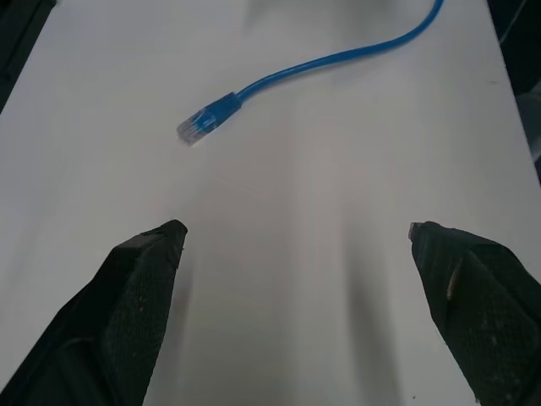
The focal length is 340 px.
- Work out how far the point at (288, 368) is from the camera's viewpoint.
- 133 mm.
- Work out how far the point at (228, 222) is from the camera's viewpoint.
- 164 mm.
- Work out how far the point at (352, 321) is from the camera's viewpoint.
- 141 mm.
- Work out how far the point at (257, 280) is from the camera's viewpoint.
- 150 mm.
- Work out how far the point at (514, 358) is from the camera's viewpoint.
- 60 mm.
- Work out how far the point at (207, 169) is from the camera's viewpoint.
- 178 mm.
